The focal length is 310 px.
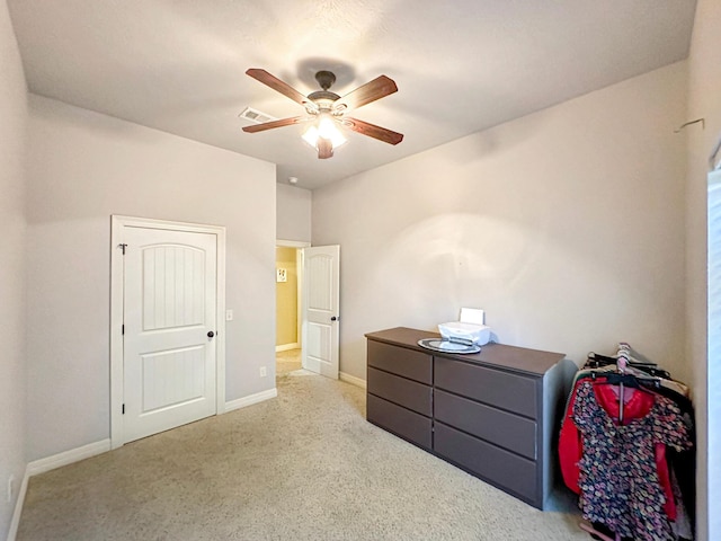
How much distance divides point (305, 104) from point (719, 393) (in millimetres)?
2579

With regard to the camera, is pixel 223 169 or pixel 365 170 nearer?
pixel 223 169

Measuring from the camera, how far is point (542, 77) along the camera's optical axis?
227cm

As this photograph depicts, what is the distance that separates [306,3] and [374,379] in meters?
3.04

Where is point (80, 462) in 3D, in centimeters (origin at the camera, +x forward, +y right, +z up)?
(259, -234, -160)

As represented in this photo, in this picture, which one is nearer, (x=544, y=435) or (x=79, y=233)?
(x=544, y=435)

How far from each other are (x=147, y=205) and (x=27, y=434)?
6.80 feet

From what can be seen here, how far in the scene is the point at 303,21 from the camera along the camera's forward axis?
1.77 m

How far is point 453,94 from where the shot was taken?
249 cm

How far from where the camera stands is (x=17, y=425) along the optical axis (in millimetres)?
2027

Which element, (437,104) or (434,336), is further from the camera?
(434,336)

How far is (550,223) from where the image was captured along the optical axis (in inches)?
106

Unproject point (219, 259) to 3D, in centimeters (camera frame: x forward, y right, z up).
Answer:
(352, -160, 12)

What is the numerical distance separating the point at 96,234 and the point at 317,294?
283cm

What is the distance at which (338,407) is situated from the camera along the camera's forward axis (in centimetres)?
369

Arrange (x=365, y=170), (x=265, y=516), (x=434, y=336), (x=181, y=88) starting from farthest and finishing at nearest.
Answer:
(x=365, y=170) > (x=434, y=336) > (x=181, y=88) > (x=265, y=516)

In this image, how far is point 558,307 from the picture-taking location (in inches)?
104

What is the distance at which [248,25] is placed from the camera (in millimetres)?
1789

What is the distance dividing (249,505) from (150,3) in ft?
10.1

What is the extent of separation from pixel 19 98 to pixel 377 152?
2.99 metres

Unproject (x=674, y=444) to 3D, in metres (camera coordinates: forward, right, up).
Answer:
(1.68, 1.70, -0.94)

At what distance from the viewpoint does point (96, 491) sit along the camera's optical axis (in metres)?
2.25

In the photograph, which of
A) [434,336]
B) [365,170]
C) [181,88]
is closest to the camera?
[181,88]
